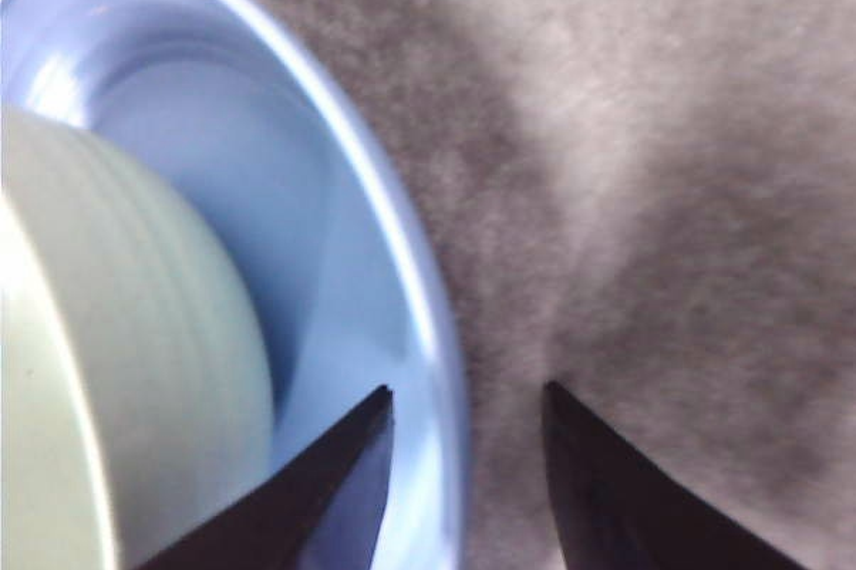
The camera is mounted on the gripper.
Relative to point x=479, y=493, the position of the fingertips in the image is higher.
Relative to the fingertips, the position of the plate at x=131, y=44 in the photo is higher.
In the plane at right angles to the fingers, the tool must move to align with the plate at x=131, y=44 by 3.3 inches to the left and 2.5 inches up.
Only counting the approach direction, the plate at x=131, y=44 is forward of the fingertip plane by 2.5 inches.
